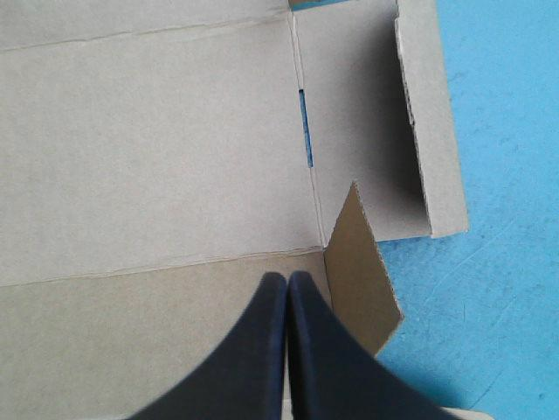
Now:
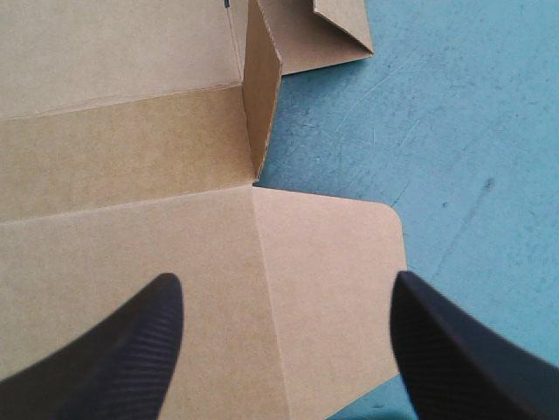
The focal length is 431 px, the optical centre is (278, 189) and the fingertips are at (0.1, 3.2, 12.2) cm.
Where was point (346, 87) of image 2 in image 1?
[435, 256]
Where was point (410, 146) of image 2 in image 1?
[504, 327]
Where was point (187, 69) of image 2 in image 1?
[266, 230]
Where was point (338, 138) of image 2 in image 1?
[426, 314]
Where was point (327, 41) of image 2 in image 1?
[418, 212]
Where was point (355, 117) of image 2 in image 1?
[444, 291]
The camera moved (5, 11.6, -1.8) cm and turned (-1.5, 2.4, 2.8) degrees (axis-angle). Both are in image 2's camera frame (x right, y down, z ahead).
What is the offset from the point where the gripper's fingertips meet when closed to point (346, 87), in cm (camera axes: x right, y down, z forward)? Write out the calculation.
Same point in image 1: (435, 256)
Lens distortion: small
With the camera's turn undone = (435, 256) rotated by (1.5, -2.4, -2.8) degrees = (417, 236)
Disparity in y = 236 − 87 = 149 px
Pixels from centre = 236 − 189 = 47 px
Depth = (focal length × move down − pixels from centre × move ahead) ÷ disparity = (431 × 11.6 − 47 × (-1.8)) ÷ 149 = (4999.6 − (-84.6)) ÷ 149 = 5084.2 ÷ 149 = 34.1 cm
Right of the camera = (x − centre x) × depth ÷ focal length = (346 − 278) × 34.1 ÷ 431 = 5.4 cm
Down from the camera = (y − centre y) × depth ÷ focal length = (87 − 189) × 34.1 ÷ 431 = -8.1 cm
Offset = (right, down, depth) − fingertips = (5.4, -8.1, 34.1) − (0.1, 3.2, 12.2) = (5.3, -11.3, 21.9) cm
Between the fingers? no
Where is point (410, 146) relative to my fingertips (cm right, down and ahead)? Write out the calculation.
Same point in image 1: (504, 327)
Lens distortion: small
With the camera's turn undone = (504, 327) rotated by (1.5, -2.4, -2.8) degrees = (486, 302)
Disparity in y = 302 − 146 = 156 px
Pixels from centre = 302 − 189 = 113 px
Depth = (focal length × move down − pixels from centre × move ahead) ÷ disparity = (431 × 11.6 − 113 × (-1.8)) ÷ 156 = (4999.6 − (-203.4)) ÷ 156 = 5203 ÷ 156 = 33.4 cm
Right of the camera = (x − centre x) × depth ÷ focal length = (410 − 278) × 33.4 ÷ 431 = 10.2 cm
Down from the camera = (y − centre y) × depth ÷ focal length = (146 − 189) × 33.4 ÷ 431 = -3.3 cm
Offset = (right, down, depth) − fingertips = (10.2, -3.3, 33.4) − (0.1, 3.2, 12.2) = (10.1, -6.5, 21.2) cm
Between the fingers? no
